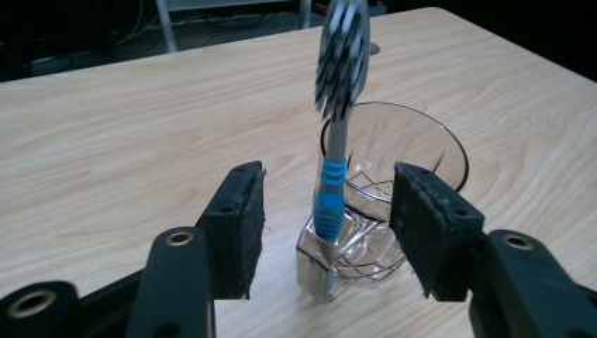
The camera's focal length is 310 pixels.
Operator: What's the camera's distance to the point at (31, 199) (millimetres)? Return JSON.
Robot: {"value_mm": 238}
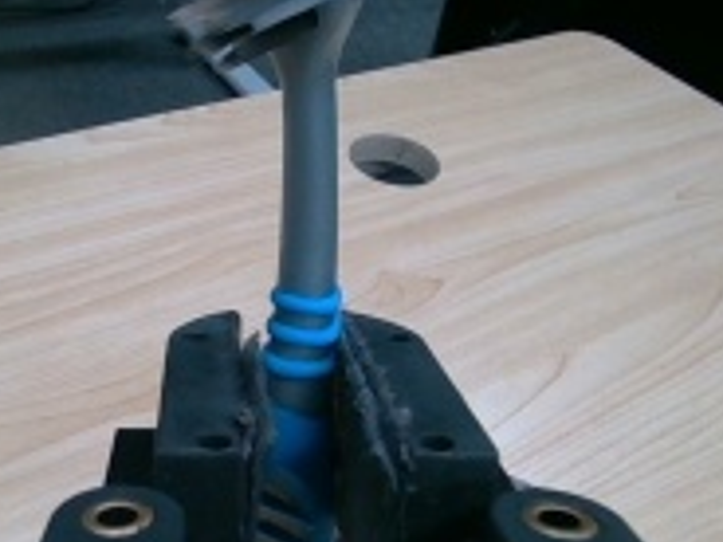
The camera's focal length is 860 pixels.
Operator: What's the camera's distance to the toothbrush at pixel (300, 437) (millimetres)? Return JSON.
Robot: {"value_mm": 100}
